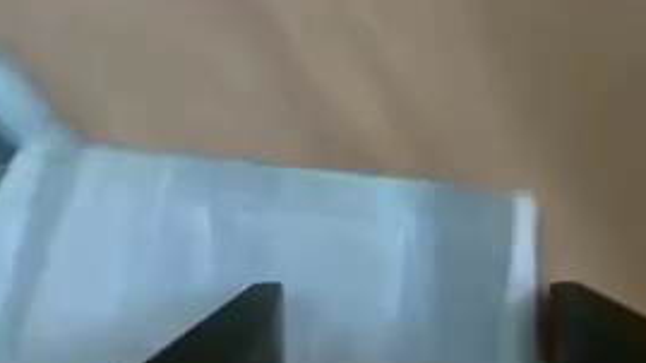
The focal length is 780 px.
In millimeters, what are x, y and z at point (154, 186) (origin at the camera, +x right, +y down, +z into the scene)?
(-25, 1, 116)

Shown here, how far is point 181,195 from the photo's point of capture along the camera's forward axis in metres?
0.116

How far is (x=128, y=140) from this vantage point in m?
0.118

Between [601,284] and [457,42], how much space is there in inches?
1.60

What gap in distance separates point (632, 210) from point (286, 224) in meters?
0.050

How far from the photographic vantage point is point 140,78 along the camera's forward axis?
118mm

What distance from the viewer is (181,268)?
116 millimetres

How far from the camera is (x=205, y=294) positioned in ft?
0.379

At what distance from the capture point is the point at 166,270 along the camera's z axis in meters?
0.116

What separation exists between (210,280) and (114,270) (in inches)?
0.58

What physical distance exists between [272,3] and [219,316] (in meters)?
0.048

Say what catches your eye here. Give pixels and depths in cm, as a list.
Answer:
- plain white flat packet (344, 270): 11.2 cm

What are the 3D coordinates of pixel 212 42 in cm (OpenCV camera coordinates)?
(-1.6, -2.1, 11.6)

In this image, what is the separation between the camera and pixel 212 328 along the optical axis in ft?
0.293

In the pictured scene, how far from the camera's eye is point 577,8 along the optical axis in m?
0.110
